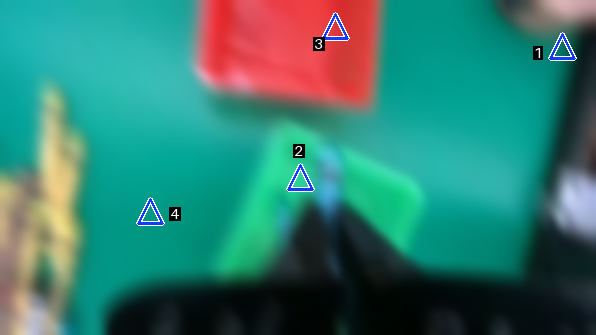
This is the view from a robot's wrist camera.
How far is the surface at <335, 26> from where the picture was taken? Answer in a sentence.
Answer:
In this image, the depth of the surface at <335, 26> is roughly 24.7 cm.
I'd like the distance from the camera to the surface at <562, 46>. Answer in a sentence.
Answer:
From where the picture was taken, the surface at <562, 46> is about 29.4 cm away.
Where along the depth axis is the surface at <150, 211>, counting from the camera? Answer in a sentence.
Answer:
From the viewpoint of this photo, the surface at <150, 211> is 22.5 cm away.
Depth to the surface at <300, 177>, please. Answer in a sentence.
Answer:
As far as I can tell, the surface at <300, 177> is 24.3 cm from the camera.
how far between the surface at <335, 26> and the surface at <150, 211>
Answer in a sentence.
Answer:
In the real scene, the surface at <335, 26> and the surface at <150, 211> are separated by 20.5 cm, point to point.
